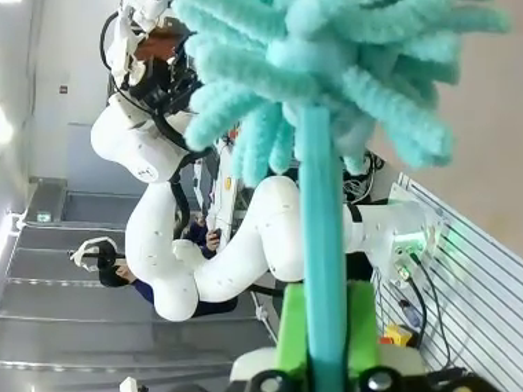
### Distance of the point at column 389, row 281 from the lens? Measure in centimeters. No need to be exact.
Roughly 123 cm.

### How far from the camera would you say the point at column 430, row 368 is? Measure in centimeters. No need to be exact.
Its depth is about 110 cm.

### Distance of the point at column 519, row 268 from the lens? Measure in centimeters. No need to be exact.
Approximately 86 cm.

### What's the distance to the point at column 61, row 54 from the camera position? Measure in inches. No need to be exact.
Roughly 236 in from the viewpoint.

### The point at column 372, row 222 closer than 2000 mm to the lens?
yes

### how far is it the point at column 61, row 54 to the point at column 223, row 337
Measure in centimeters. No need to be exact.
It comes to 411 cm.

